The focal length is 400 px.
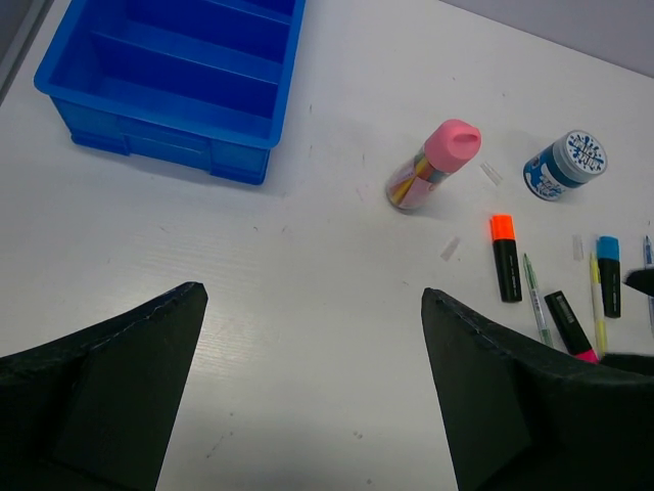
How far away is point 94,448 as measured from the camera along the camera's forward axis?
82 millimetres

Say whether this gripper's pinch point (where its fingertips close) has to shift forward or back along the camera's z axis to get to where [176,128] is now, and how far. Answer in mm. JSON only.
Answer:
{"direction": "forward", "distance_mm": 186}

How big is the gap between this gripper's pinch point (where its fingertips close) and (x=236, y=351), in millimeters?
245

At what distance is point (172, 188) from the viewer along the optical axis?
400 mm

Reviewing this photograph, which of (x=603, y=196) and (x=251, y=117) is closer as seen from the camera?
(x=251, y=117)

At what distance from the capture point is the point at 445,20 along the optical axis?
58.9 centimetres

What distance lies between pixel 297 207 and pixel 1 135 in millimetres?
287

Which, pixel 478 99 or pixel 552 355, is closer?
pixel 552 355

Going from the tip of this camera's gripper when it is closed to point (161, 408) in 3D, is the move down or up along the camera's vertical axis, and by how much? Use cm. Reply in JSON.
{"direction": "down", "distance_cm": 2.9}

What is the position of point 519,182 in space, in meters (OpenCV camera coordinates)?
(0.254, -0.088, 0.526)

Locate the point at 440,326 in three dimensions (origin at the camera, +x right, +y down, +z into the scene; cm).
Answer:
(3.5, 2.4, 12.3)

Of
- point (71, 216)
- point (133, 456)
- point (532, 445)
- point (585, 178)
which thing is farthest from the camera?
point (585, 178)

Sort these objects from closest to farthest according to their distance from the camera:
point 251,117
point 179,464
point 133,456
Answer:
point 133,456, point 179,464, point 251,117

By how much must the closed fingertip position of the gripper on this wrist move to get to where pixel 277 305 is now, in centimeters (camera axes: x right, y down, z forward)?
(-4.2, 3.8, 24.2)

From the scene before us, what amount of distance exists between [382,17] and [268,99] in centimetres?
25.3

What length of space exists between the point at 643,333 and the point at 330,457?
1.402 ft

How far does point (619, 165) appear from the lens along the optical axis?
0.592 metres

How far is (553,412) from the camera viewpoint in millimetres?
63

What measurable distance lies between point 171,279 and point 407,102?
0.362 m

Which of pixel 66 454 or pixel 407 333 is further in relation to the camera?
pixel 407 333

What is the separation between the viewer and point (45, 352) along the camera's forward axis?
82 millimetres

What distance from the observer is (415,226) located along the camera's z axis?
462mm

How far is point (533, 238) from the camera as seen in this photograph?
1.648 ft

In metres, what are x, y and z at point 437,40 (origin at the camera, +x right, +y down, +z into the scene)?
(0.159, -0.300, 0.572)

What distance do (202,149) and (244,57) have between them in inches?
6.50

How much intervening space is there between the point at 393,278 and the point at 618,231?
0.353 metres

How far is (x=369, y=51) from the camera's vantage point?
530 mm
